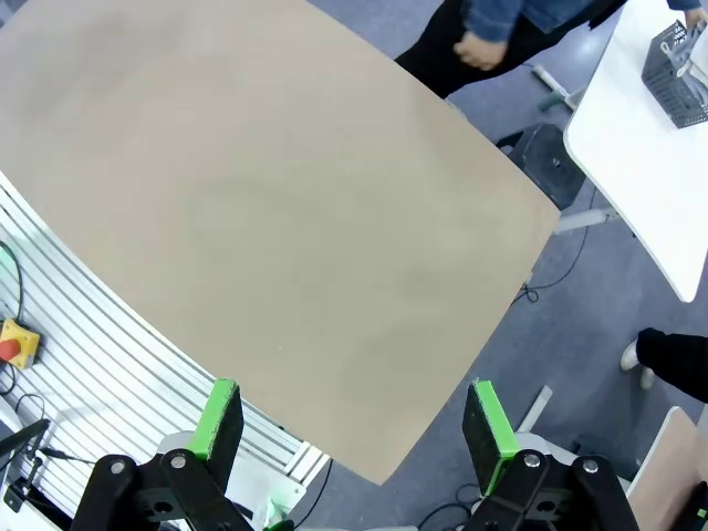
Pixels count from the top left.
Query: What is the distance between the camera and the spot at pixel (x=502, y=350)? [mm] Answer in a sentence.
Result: Its depth is about 1665mm.
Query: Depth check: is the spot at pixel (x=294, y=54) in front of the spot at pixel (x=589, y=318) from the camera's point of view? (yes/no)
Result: Yes.
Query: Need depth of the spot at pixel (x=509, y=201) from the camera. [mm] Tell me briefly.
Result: Roughly 679mm from the viewpoint.
